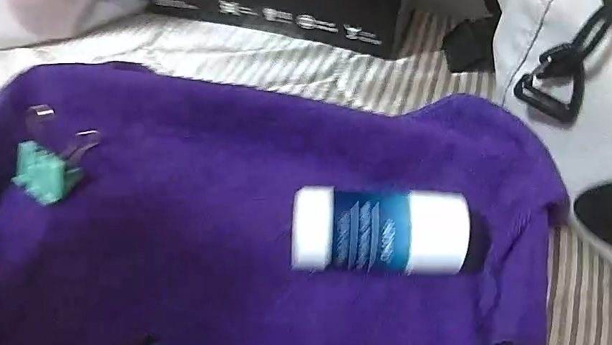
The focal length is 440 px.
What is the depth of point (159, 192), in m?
0.228
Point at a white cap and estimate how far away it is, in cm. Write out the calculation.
Location: (313, 201)
Edges: (310, 270), (313, 187)
Span in pixels = √((313 - 310)² + (270 - 187)²) = 83 px
Actual span ≈ 3.6 cm
Depth = focal length · actual span / span in pixels = 440 · 3.6 / 83 = 19.1 cm
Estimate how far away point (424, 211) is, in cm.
18.6
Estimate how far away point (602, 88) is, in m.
0.163
